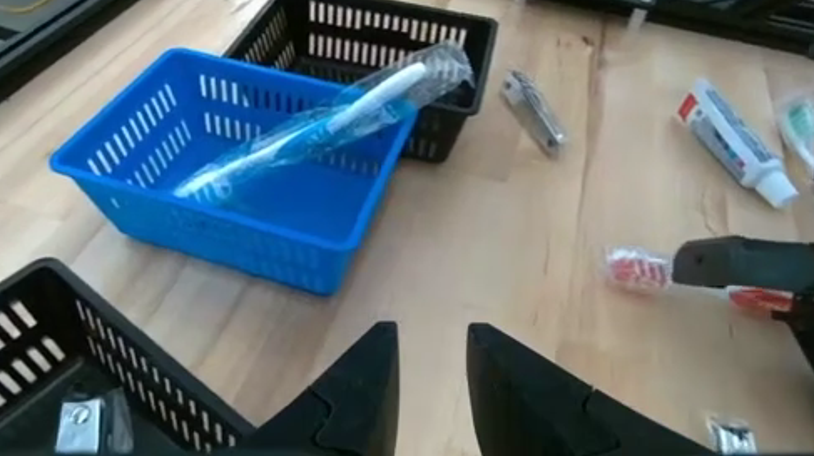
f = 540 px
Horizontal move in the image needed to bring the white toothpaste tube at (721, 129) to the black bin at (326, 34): left.
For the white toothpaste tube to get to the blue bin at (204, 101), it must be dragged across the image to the left.
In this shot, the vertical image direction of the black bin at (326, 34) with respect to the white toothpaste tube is up.
